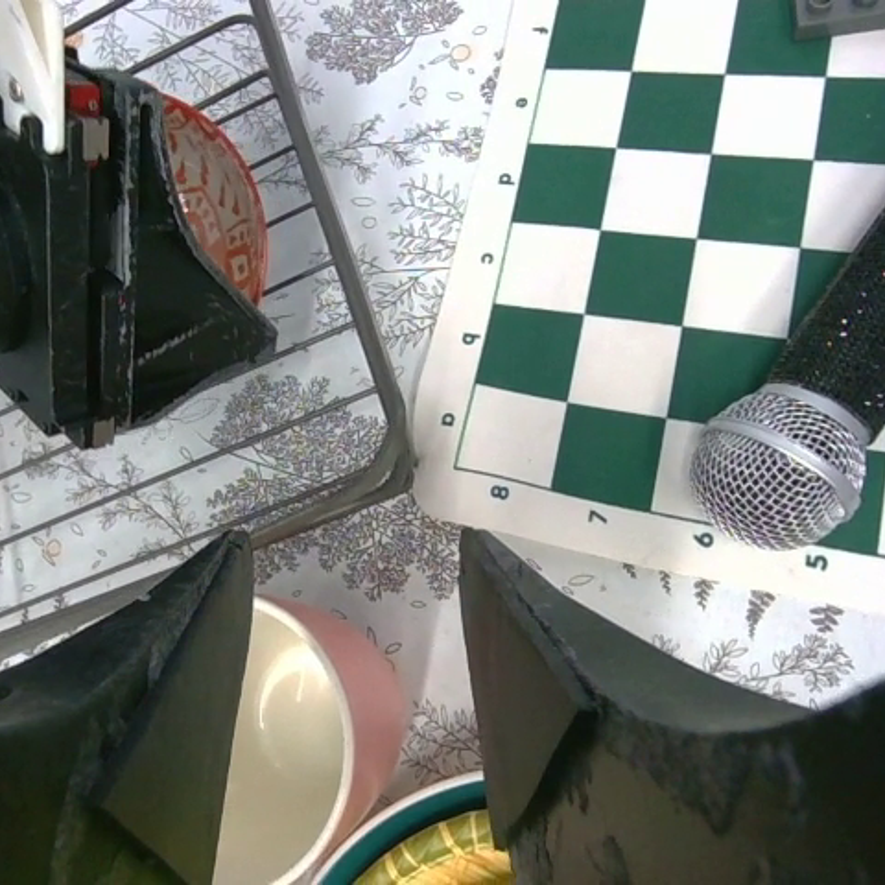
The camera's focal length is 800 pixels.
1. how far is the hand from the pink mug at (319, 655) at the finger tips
73 millimeters.
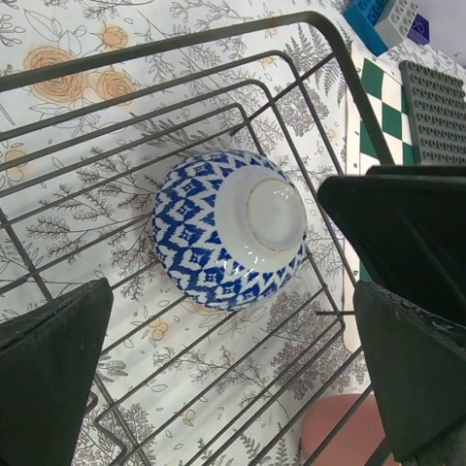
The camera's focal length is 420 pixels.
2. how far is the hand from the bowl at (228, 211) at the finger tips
102 millimeters.
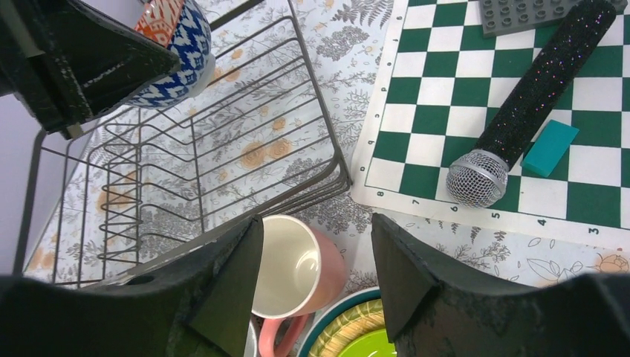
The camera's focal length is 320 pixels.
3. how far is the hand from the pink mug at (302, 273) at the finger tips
222 millimeters.
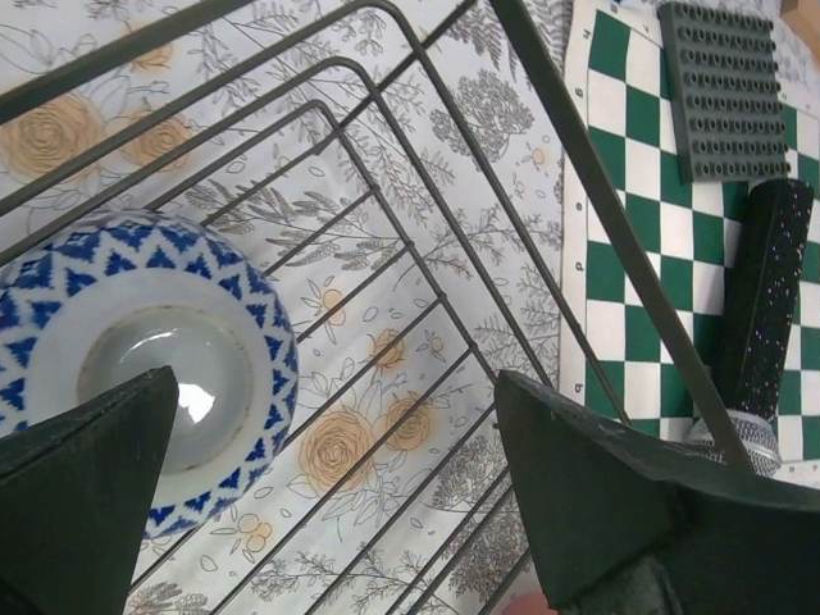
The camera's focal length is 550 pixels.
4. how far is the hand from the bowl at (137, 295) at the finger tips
58 millimeters.
